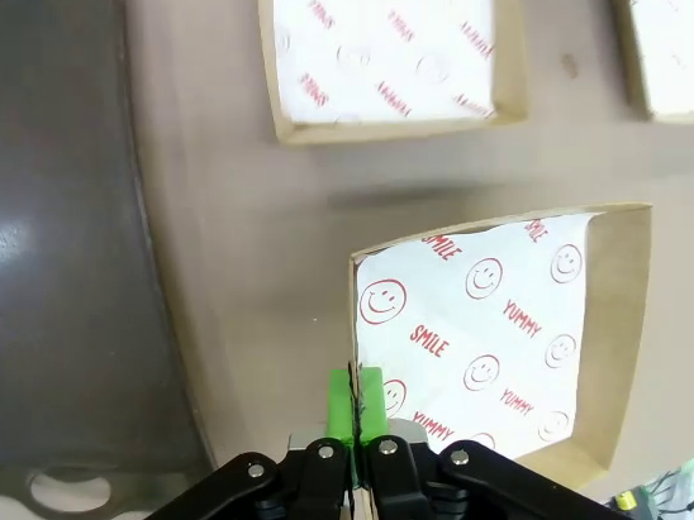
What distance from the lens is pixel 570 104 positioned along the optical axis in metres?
0.246

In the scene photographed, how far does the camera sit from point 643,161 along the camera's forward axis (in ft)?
0.842

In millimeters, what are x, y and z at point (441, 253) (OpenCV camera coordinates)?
(33, -2, 157)

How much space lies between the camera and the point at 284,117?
23.5 cm

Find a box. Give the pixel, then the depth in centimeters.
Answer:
[508,324], 17.3 centimeters

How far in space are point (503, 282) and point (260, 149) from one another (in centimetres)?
14.9

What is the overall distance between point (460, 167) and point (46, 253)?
25.9 centimetres

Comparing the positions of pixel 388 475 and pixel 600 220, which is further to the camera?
pixel 600 220

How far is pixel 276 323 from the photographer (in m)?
0.269

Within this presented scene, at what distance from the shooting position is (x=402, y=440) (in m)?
0.107

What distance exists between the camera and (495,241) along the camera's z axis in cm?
16.3

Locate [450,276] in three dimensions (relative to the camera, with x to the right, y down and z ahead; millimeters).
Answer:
(37, 6, 161)

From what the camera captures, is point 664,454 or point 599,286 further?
point 664,454

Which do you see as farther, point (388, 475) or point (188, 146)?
point (188, 146)

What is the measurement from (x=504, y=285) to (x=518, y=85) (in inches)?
4.69

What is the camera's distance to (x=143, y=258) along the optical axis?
9.90 inches

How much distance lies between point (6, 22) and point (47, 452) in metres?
0.310

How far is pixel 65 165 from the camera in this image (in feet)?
0.768
